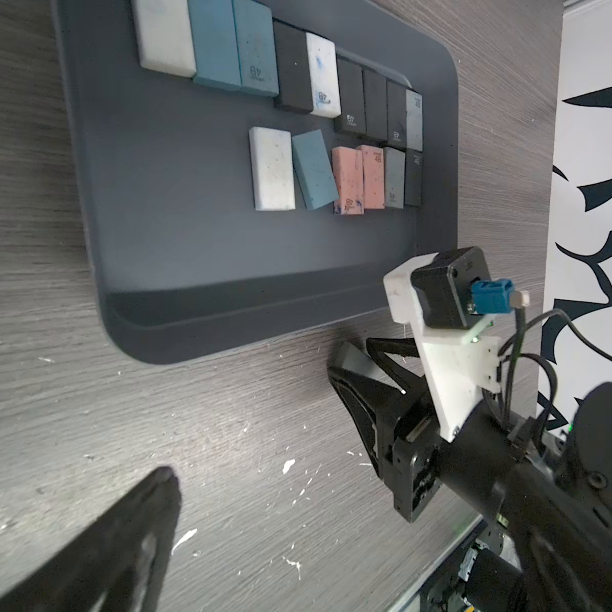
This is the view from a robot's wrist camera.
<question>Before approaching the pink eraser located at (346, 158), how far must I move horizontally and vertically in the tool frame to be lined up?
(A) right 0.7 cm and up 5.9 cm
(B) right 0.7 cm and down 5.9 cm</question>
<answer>(A) right 0.7 cm and up 5.9 cm</answer>
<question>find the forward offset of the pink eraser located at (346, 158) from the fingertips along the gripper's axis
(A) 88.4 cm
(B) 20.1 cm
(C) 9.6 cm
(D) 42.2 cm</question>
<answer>(B) 20.1 cm</answer>
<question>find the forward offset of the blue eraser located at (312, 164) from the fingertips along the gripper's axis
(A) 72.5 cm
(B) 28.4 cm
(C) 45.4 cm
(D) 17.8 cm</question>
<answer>(D) 17.8 cm</answer>
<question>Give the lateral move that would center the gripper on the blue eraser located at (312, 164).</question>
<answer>Left 1.6 cm</answer>
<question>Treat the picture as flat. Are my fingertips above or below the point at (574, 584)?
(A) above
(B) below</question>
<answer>(A) above</answer>
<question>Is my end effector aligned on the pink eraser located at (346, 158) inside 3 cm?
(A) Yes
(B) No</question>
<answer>(B) No</answer>
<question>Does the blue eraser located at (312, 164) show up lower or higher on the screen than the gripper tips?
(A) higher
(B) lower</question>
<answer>(A) higher</answer>
